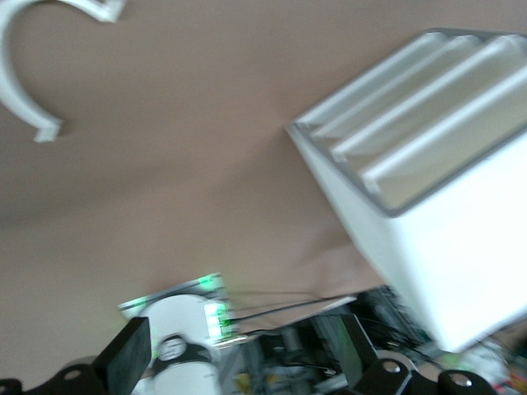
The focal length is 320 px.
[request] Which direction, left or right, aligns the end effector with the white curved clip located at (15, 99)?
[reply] left
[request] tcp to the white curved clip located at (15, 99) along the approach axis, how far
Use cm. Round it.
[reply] 23 cm
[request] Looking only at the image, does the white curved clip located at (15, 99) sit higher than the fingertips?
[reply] yes
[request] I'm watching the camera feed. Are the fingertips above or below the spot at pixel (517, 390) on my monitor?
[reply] above
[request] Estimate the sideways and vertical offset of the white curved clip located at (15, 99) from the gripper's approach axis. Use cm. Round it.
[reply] left: 29 cm; up: 16 cm
